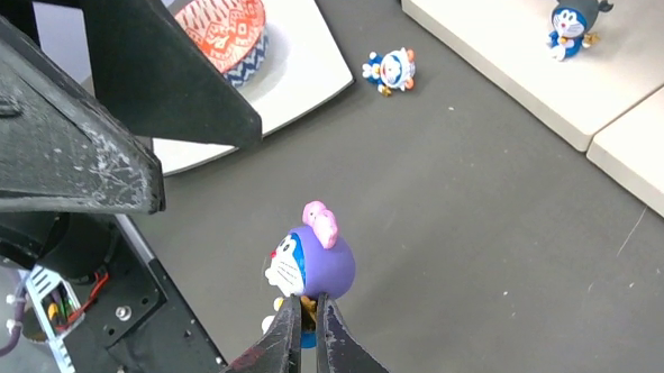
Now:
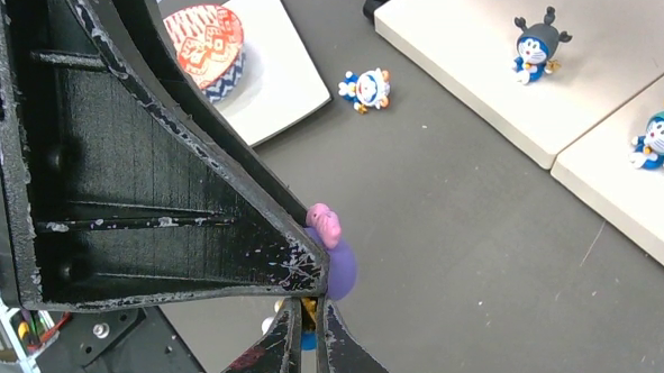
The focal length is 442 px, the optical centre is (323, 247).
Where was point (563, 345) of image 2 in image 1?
[595, 339]
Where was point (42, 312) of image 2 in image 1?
[70, 294]
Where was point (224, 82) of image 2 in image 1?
[245, 66]
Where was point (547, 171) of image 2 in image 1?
[583, 153]
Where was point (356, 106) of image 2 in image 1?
[380, 88]
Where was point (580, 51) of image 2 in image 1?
[622, 22]
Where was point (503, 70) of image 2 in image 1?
[537, 46]
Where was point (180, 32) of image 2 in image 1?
[204, 17]
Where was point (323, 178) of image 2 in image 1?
[344, 162]
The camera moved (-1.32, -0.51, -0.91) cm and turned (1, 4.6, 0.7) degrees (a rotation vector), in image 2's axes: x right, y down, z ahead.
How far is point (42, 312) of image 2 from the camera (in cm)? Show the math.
Match in image 1: (70, 294)
Lens distortion: small
Corrected for the turn = (70, 294) rotated by (-1, -4.6, -0.7) degrees = (21, 308)
Parallax in x = 21 − 42 = -21 px
Pixels from centre = 21 − 323 = -302 px
Depth = (focal length × move right − pixels from centre × move ahead) / parallax = (442 × (-1.32) − (-302) × (-0.91)) / (-21) = (-583.44 − 274.82) / (-21) = -858.26 / (-21) = 40.9 cm
